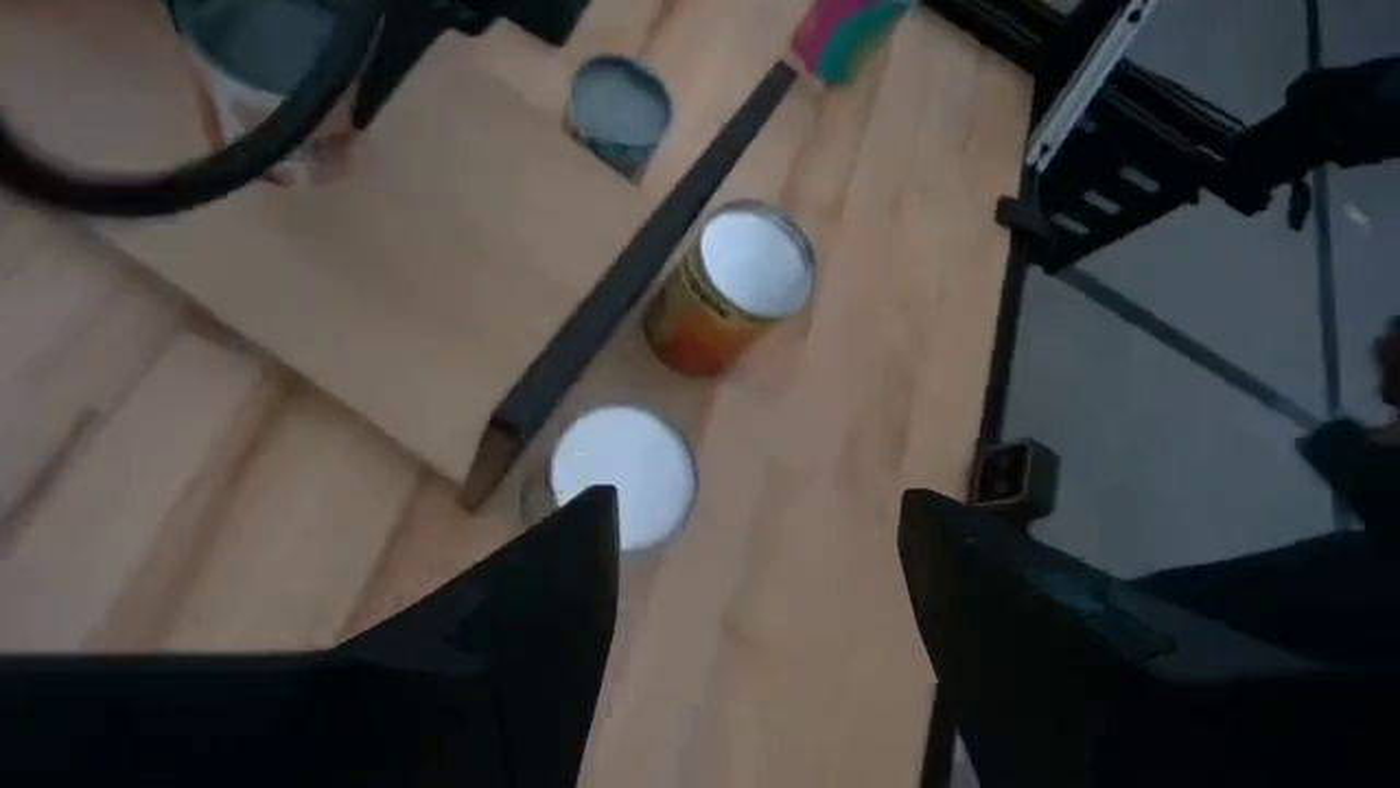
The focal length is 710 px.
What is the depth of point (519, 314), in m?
0.372
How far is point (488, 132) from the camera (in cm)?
39.6
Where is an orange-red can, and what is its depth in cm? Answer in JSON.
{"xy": [740, 281], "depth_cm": 36.5}
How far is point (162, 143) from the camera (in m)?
0.331
